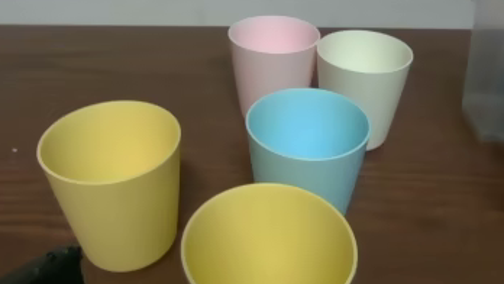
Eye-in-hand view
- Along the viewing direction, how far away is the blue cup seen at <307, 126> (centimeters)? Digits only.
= 32.2
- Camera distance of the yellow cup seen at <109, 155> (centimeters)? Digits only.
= 29.3
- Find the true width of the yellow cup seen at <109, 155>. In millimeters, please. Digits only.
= 66
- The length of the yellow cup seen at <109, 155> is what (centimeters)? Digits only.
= 10.0
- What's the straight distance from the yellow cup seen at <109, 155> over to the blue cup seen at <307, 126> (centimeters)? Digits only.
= 12.9
